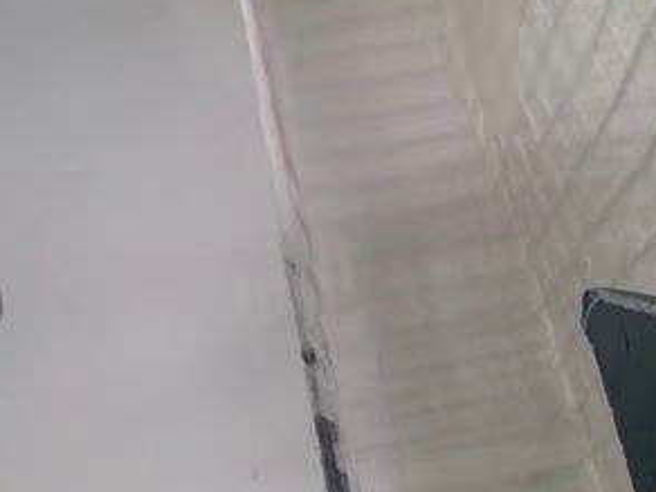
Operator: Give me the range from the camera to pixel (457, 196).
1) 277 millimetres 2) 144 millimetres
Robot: 1
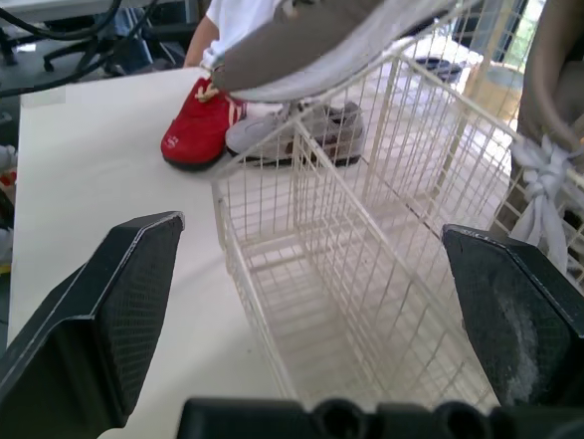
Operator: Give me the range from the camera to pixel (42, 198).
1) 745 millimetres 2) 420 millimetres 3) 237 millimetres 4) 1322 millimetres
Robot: 2
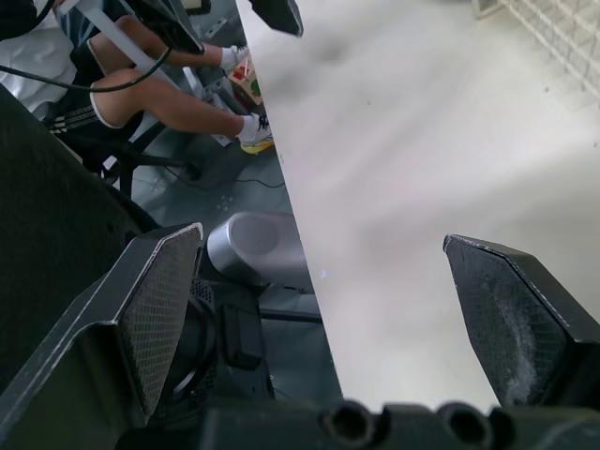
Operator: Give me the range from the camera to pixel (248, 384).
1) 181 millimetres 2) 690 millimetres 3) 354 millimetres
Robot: 3
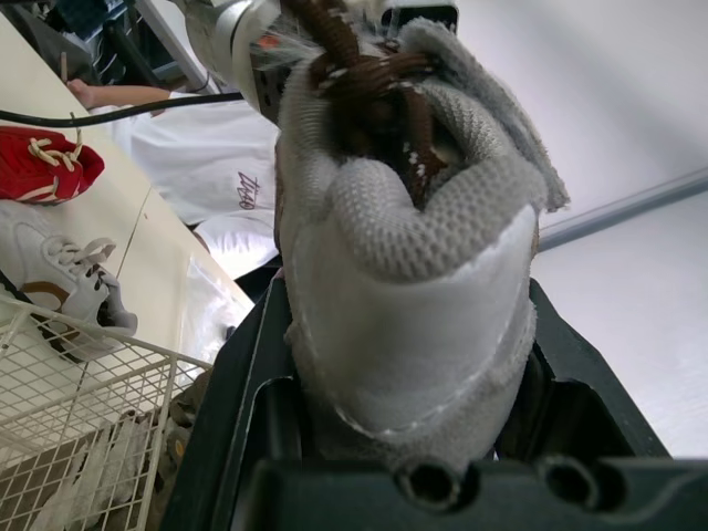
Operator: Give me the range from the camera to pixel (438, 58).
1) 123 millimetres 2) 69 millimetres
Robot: 2
